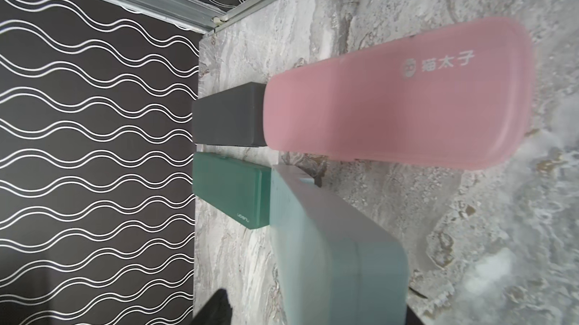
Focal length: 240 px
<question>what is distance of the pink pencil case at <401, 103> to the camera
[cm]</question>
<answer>15.4 cm</answer>
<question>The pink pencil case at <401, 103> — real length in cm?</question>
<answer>21.3 cm</answer>
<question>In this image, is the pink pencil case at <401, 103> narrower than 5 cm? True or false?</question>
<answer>false</answer>
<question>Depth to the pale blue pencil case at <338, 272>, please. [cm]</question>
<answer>6.3 cm</answer>
